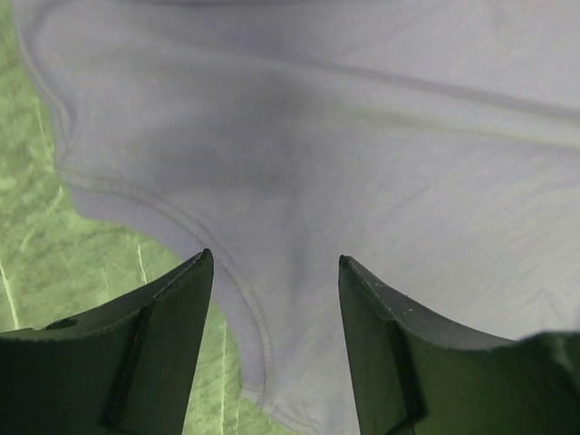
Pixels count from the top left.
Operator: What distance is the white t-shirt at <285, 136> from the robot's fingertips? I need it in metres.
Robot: 0.082
